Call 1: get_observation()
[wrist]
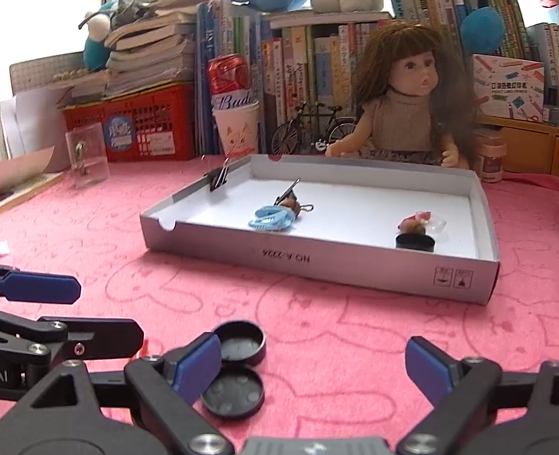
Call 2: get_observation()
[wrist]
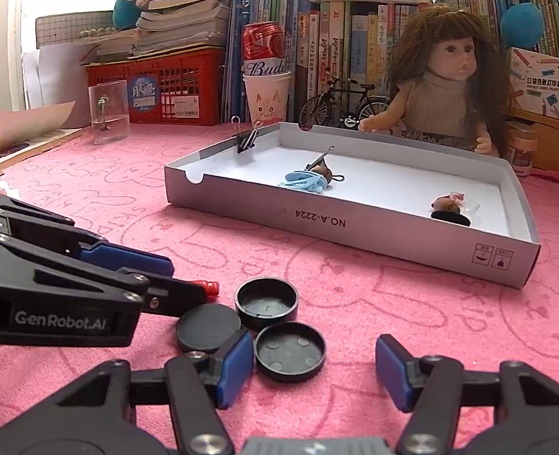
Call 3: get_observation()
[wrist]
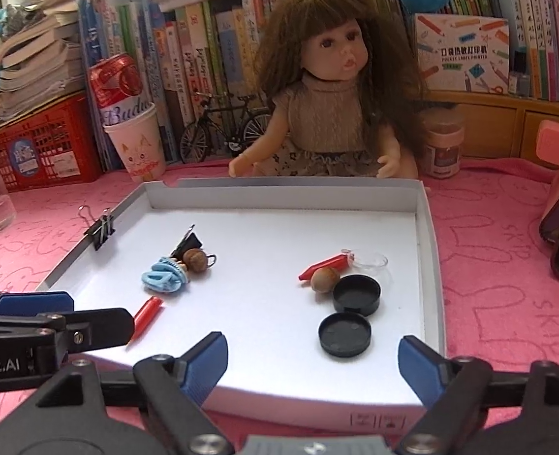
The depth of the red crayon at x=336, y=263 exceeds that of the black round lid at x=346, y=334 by 1.9 in.
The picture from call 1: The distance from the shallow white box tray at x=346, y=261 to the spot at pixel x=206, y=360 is 6.3 in.
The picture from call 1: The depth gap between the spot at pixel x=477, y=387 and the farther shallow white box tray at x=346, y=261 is 7.3 in.
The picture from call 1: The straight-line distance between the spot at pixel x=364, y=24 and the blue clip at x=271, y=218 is 15.9 in.
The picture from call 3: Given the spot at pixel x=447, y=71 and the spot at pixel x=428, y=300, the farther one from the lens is the spot at pixel x=447, y=71.
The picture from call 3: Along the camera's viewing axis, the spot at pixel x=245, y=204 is 14.9 in out.
